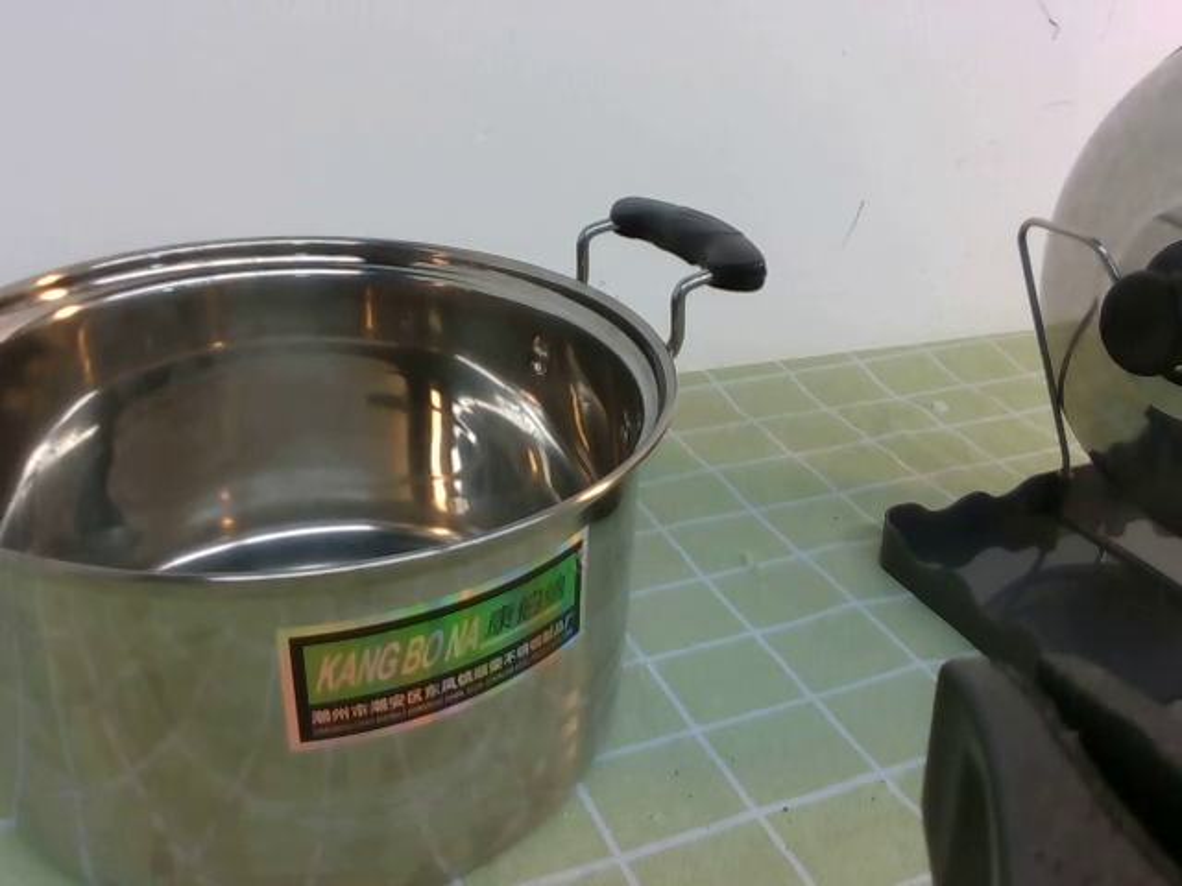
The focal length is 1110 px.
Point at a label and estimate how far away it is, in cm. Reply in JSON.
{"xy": [366, 678], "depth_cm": 28.2}
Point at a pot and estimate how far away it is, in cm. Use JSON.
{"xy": [318, 478], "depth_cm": 48.2}
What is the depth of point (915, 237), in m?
0.69
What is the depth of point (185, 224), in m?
0.53
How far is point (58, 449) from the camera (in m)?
0.41
